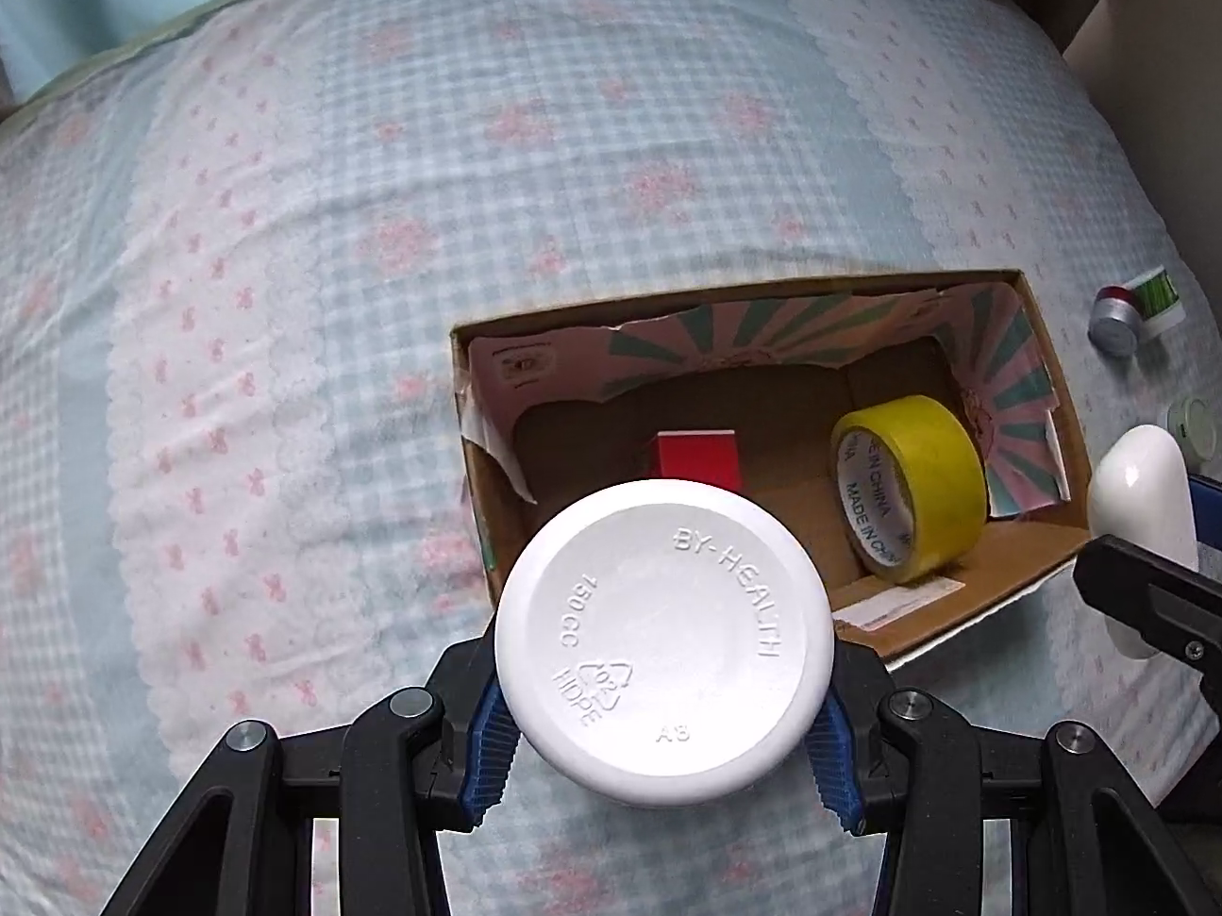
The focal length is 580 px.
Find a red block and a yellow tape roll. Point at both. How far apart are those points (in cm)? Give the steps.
Red block: pixel (695, 458), depth: about 28.3 cm
Yellow tape roll: pixel (907, 484), depth: about 25.5 cm
Offset in the image plane: about 9.9 cm
Depth offset = 28.3 - 25.5 = 2.8 cm
Straight-line distance = sqrt(offset in the image plane^2 + depth offset^2) = sqrt(9.9^2 + 2.8^2) = 10.3 cm
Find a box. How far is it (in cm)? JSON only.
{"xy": [970, 606], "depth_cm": 23.9}
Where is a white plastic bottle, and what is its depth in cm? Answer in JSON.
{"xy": [662, 642], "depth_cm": 8.1}
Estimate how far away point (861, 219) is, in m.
0.385
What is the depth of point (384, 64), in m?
0.341
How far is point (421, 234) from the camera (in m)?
0.320
